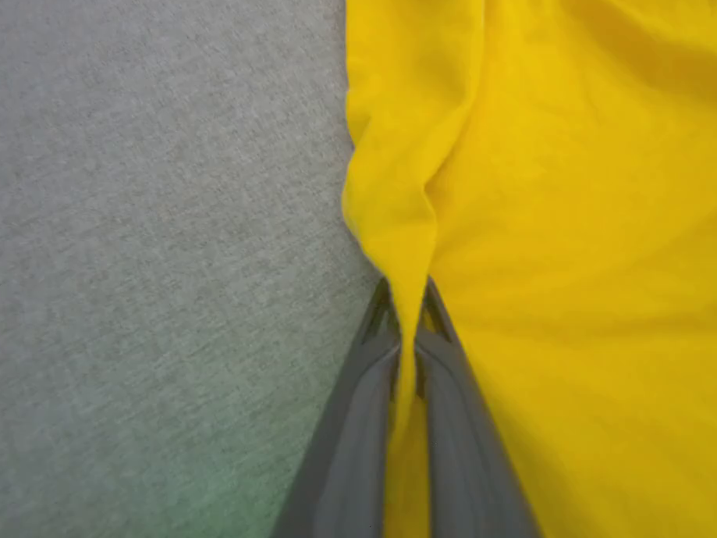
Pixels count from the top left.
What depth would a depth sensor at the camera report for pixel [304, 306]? Looking through the camera, pixel [304, 306] is about 9.5 centimetres away.
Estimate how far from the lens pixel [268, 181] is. In this image, the depth of pixel [268, 181] is roughly 10.5 centimetres.
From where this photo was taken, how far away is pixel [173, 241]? Relative to the camera, pixel [173, 241] sits at a depth of 10.1 centimetres.
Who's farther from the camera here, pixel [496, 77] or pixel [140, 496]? Between pixel [496, 77] and pixel [140, 496], the more distant from the lens is pixel [496, 77].
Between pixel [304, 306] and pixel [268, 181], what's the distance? The distance separating pixel [304, 306] and pixel [268, 181] is roughly 3.6 centimetres.
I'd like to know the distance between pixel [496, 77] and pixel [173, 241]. The distance of pixel [496, 77] from pixel [173, 241] is about 11.9 centimetres.
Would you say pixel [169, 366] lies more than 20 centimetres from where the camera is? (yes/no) no
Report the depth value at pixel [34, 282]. From the lens, pixel [34, 282] is about 9.9 centimetres away.
